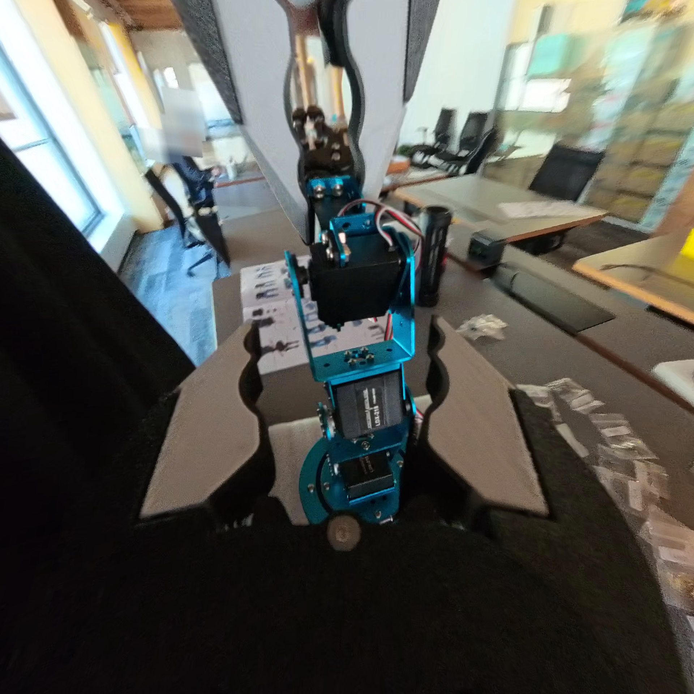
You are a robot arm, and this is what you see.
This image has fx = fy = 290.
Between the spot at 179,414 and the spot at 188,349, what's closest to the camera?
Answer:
the spot at 179,414
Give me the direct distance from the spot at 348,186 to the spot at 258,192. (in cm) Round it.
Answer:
330 cm
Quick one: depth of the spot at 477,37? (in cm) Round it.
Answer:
425 cm
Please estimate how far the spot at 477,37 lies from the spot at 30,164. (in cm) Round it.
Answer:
585 cm
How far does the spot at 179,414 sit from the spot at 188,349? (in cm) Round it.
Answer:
246 cm
